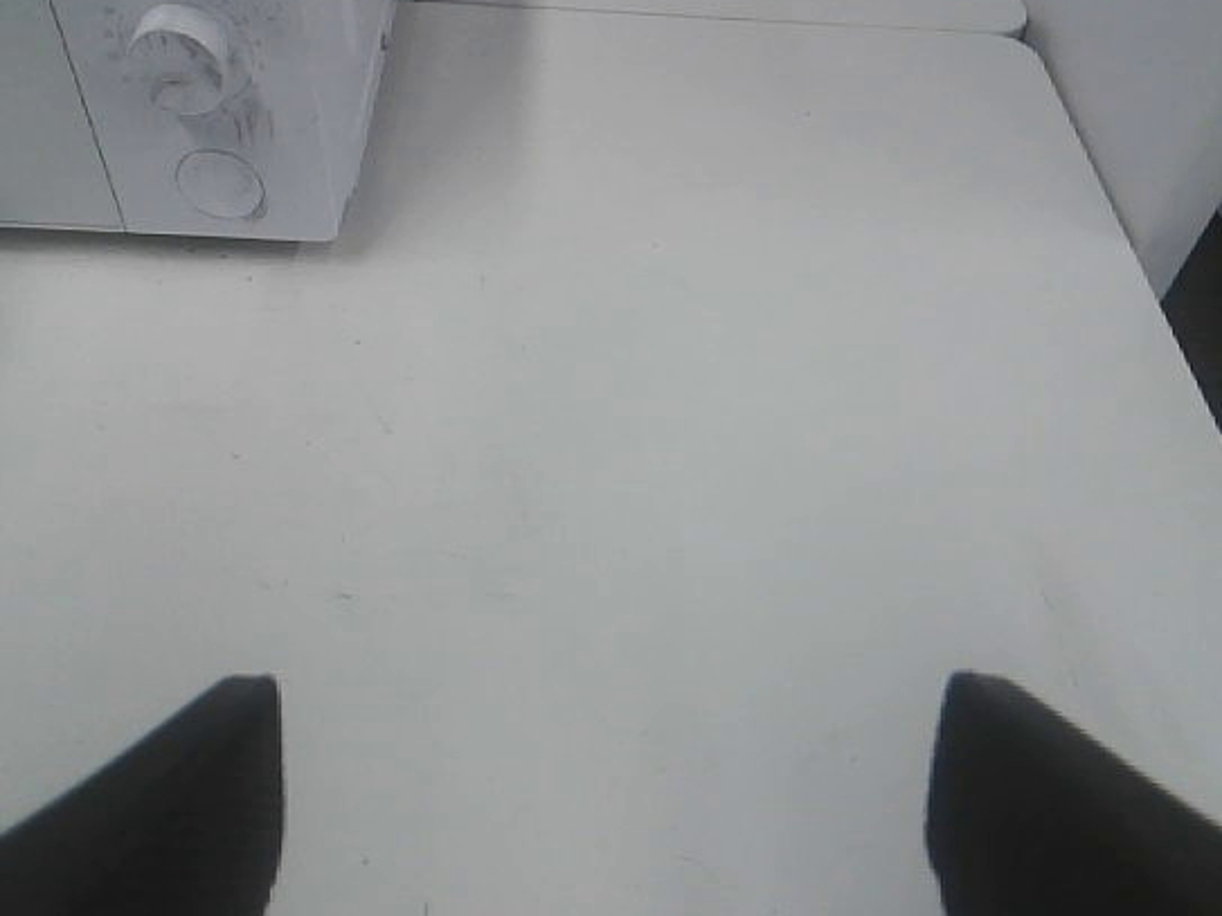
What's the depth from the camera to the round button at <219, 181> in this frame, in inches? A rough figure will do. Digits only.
19
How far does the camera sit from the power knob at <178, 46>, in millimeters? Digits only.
415
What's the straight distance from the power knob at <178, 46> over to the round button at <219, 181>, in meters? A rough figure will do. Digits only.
0.07
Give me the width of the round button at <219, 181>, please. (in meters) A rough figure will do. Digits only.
0.04
